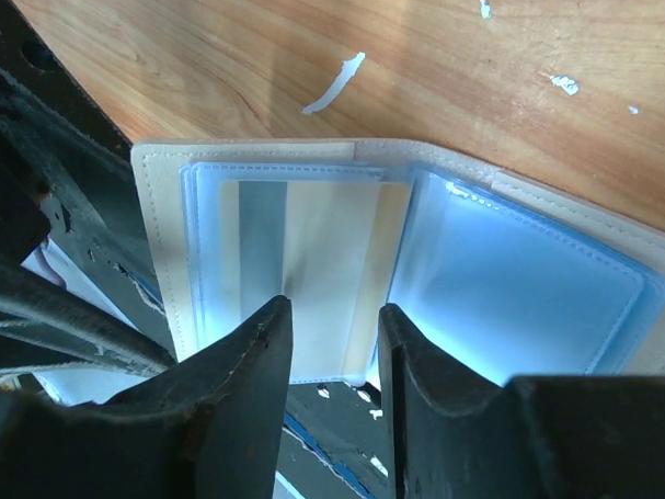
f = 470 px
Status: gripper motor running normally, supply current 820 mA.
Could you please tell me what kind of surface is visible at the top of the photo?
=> It is a wood-grain surface with a few pale scuffs or chips on it.
What is the distance between the camera and the card holder at (539, 264) (cm)?
=> approx. 12.2 centimeters
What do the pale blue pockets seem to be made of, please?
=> Clear, bluish plastic
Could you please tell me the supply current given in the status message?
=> The supply current is 820 mA.
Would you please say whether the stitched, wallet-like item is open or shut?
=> It is lying open.
